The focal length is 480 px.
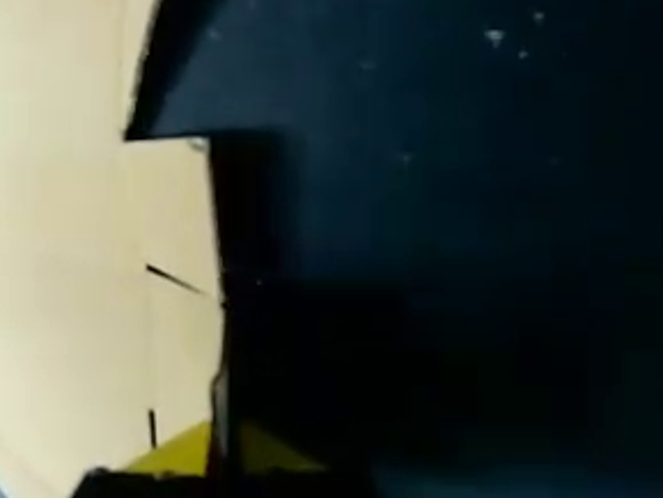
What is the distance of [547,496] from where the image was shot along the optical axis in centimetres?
9.5

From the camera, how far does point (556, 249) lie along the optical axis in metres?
0.09

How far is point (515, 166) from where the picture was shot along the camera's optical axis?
9.1 centimetres

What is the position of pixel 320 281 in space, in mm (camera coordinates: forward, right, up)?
(115, -3, -8)

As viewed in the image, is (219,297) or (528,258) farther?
(219,297)

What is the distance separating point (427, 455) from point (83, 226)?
0.13m

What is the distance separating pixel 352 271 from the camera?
0.11 metres

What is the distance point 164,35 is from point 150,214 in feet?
0.18

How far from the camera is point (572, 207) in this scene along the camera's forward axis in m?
0.09

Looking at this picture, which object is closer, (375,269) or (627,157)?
(627,157)

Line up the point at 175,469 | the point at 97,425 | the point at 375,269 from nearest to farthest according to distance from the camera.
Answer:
the point at 175,469
the point at 375,269
the point at 97,425

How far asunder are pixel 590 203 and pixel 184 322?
0.331 feet

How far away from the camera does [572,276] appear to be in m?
0.09

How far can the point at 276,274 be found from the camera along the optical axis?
12.1cm

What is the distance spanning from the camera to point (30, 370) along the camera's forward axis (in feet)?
0.61

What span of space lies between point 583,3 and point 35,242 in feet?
0.66

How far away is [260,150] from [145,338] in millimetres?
65

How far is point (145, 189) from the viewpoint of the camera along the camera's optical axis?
127mm

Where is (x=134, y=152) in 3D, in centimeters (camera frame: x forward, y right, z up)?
(13.2, -5.8, 2.9)

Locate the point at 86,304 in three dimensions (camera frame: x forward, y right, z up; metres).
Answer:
(0.149, -0.084, -0.020)

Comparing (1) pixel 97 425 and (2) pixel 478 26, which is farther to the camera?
(1) pixel 97 425

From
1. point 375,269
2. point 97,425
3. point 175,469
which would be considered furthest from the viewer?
point 97,425
